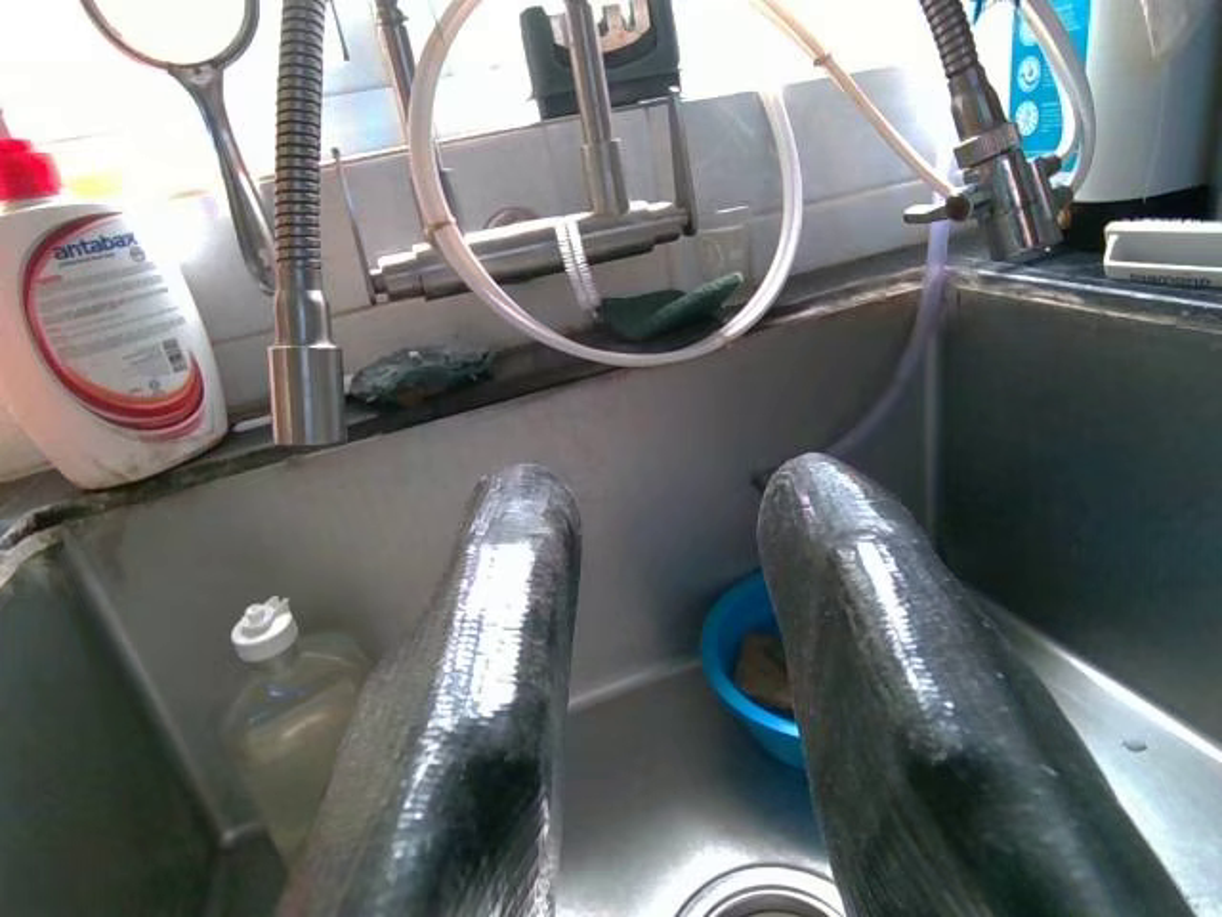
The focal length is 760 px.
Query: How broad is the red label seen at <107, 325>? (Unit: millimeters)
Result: Around 67 mm
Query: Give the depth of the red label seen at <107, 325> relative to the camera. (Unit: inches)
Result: Around 13.8 in
